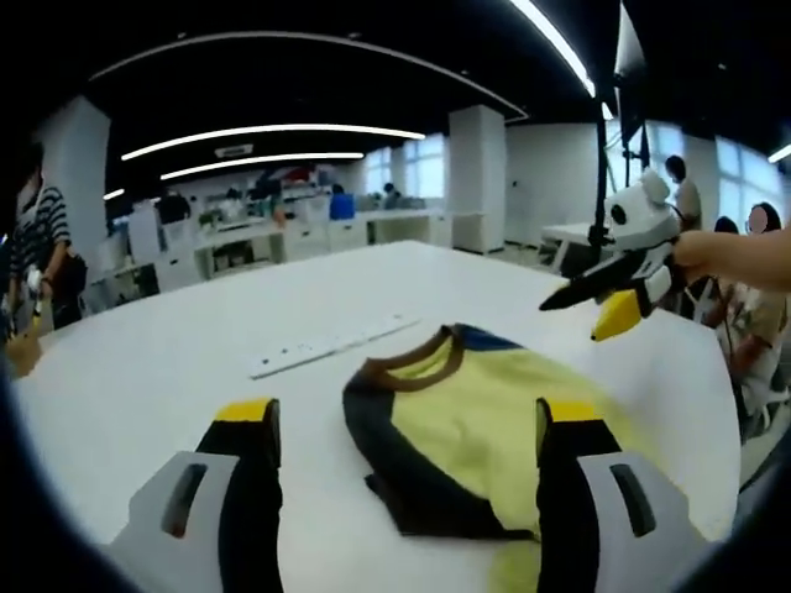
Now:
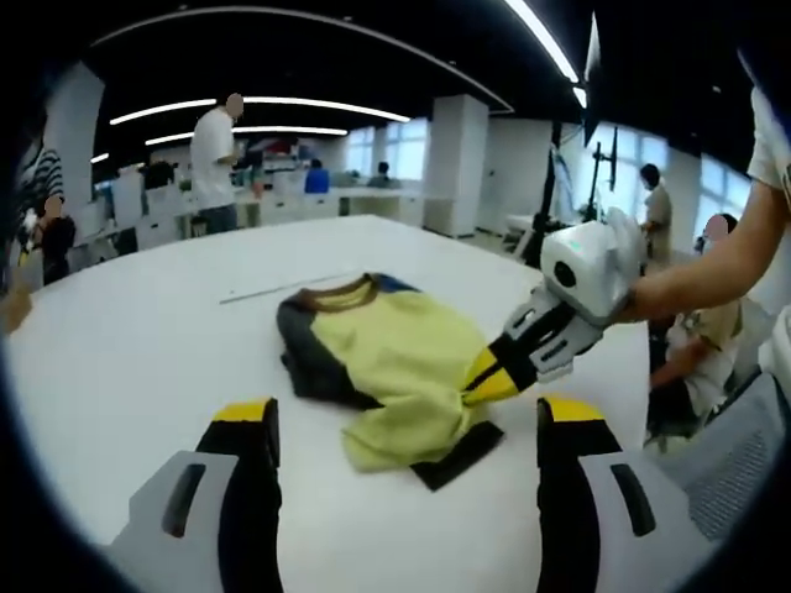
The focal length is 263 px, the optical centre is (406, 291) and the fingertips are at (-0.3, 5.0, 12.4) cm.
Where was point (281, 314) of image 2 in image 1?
[349, 407]
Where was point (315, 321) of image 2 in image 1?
[395, 409]
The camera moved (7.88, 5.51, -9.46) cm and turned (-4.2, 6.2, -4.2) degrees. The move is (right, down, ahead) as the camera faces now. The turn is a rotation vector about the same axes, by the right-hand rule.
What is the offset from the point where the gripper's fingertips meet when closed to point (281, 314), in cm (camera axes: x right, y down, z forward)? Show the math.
In image 1: (349, 407)
Lens distortion: too large to triangulate
Depth by eye: about 30.5 cm
Right of the camera: about -15.8 cm
Down from the camera: about 2.9 cm
From the fingertips = (right, down, depth) - fingertips = (-15.8, 2.9, 30.5) - (-0.3, 5.0, 12.4) = (-15.5, -2.1, 18.1) cm
Between the fingers? no
